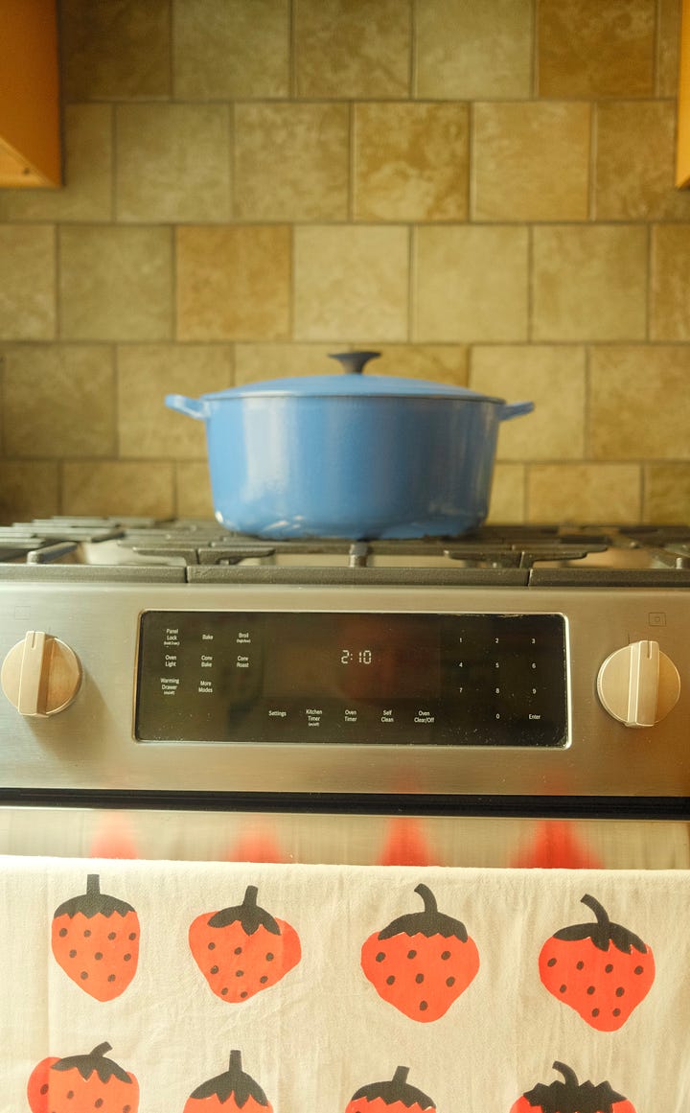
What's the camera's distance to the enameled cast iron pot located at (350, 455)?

46.7 inches

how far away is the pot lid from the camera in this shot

47.1 inches

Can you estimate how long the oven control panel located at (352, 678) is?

13.3 inches

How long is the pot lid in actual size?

10.9 inches

